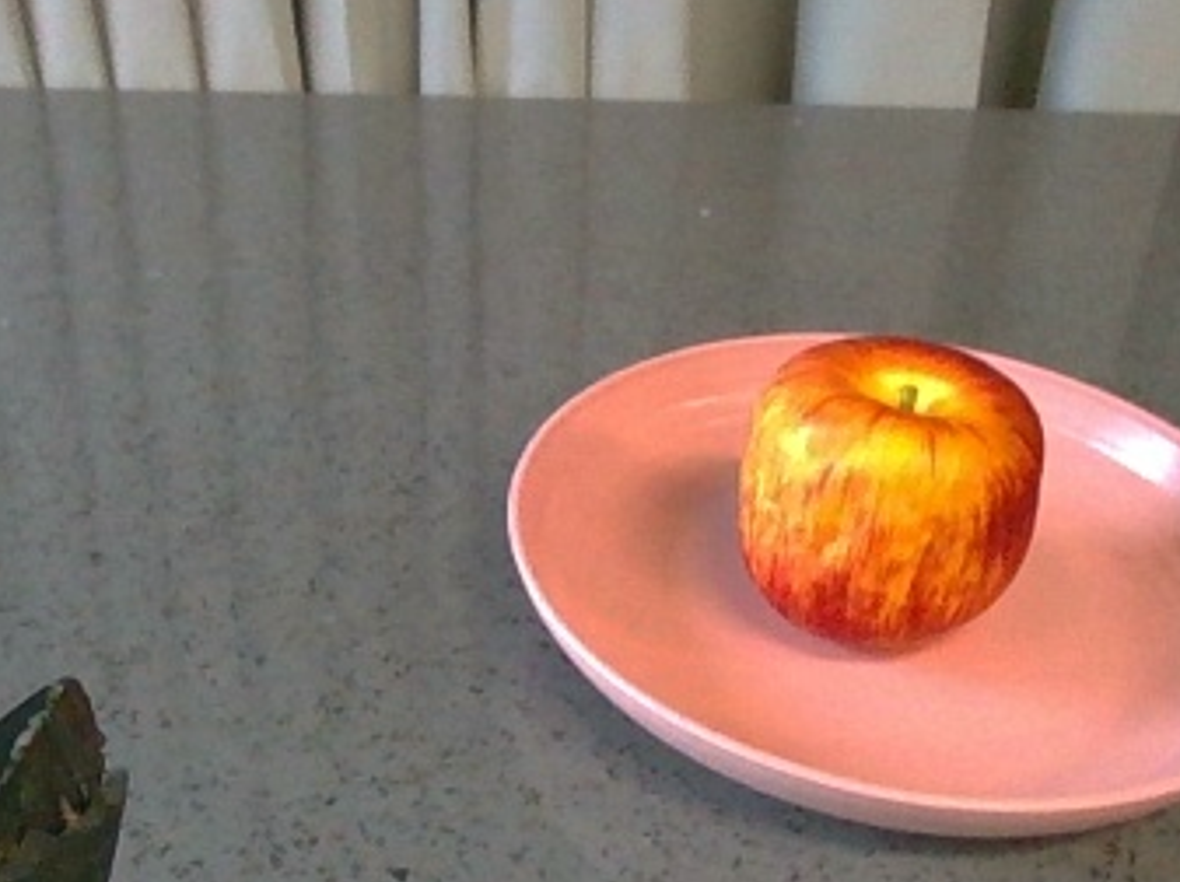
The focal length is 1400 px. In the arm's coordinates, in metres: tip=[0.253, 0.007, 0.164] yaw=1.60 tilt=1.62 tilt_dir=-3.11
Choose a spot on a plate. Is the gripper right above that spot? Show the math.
Plate: pixel (1171, 666)
Spot straight below the gripper: below the picture
Error right in the picture ≈ 0.146 m
Error up in the picture ≈ 0.184 m
Picture right, in the arm's axes = (cos(yaw), sin(yaw)) = (cos(1.60), sin(1.60)) = (-0.029, 1.000)
Picture up, in the arm's axes = (-sin(yaw), cos(yaw)) = (-1.000, -0.029)
Move = error right × picture right + error up × picture up = 0.146 × (-0.029, 1.000) + 0.184 × (-1.000, -0.029) = (-0.188, 0.141) m
New position = tip + move = (0.253, 0.007) + (-0.188, 0.141) = (0.065, 0.148) m
Distance to move = √((-0.188)² + 0.141²) = 0.235 m
Lined up (within 0.02 m)? 0.235 ≥ 0.02, so no
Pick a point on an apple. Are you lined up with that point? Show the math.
Apple: pixel (891, 484)
Spot straight below the gripper: below the picture
Error right in the picture ≈ 0.069 m
Error up in the picture ≈ 0.176 m
Picture right, in the arm's axes = (cos(yaw), sin(yaw)) = (cos(1.60), sin(1.60)) = (-0.029, 1.000)
Picture up, in the arm's axes = (-sin(yaw), cos(yaw)) = (-1.000, -0.029)
Move = error right × picture right + error up × picture up = 0.069 × (-0.029, 1.000) + 0.176 × (-1.000, -0.029) = (-0.178, 0.064) m
New position = tip + move = (0.253, 0.007) + (-0.178, 0.064) = (0.075, 0.071) m
Distance to move = √((-0.178)² + 0.064²) = 0.189 m
Lined up (within 0.02 m)? 0.189 ≥ 0.02, so no
